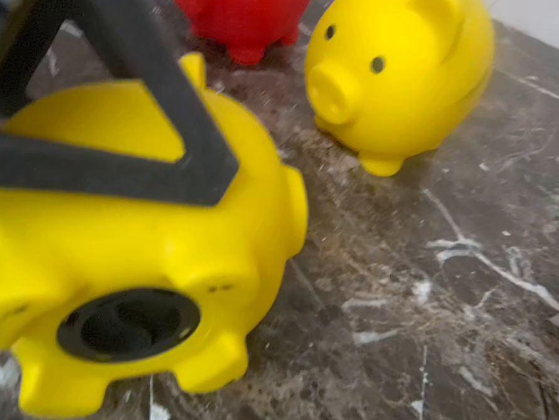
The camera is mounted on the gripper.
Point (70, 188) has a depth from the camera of 96 mm.
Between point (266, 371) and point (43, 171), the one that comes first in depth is point (43, 171).
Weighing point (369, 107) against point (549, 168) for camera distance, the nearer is point (369, 107).
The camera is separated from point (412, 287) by 229 mm.
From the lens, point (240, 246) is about 127 mm away.
